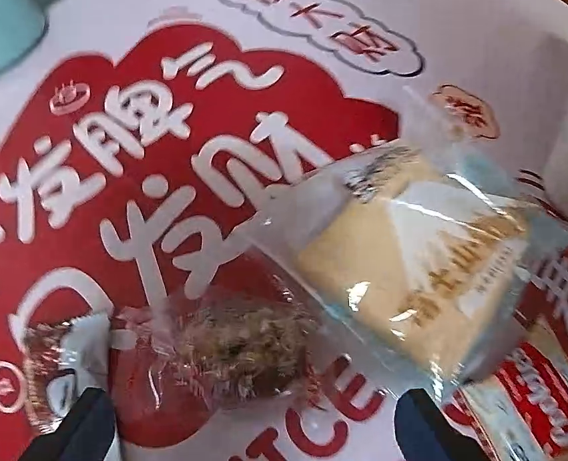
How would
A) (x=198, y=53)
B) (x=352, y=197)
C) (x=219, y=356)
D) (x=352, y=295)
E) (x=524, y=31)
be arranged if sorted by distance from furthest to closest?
1. (x=524, y=31)
2. (x=198, y=53)
3. (x=352, y=197)
4. (x=352, y=295)
5. (x=219, y=356)

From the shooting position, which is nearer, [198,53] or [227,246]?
[227,246]

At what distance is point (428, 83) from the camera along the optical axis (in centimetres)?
29.1

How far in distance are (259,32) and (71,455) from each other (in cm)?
32.4

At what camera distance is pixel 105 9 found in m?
0.344

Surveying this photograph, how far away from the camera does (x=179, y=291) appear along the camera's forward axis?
201 millimetres

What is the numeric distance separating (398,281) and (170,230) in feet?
0.400

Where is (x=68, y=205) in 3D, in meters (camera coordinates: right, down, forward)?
(-0.130, -0.018, 0.226)

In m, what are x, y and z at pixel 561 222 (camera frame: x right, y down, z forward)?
(0.188, -0.012, 0.233)

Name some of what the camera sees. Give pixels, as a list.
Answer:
- clear-wrapped brown snack (213, 355)

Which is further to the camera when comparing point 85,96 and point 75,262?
point 85,96

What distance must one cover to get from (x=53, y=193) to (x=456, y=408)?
262mm

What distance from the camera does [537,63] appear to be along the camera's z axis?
330 mm

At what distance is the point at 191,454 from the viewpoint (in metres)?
0.162

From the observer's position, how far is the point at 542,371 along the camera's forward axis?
0.173 metres

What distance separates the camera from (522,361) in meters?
0.175

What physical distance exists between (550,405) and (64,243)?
28.0cm

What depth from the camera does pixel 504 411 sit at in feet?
0.531
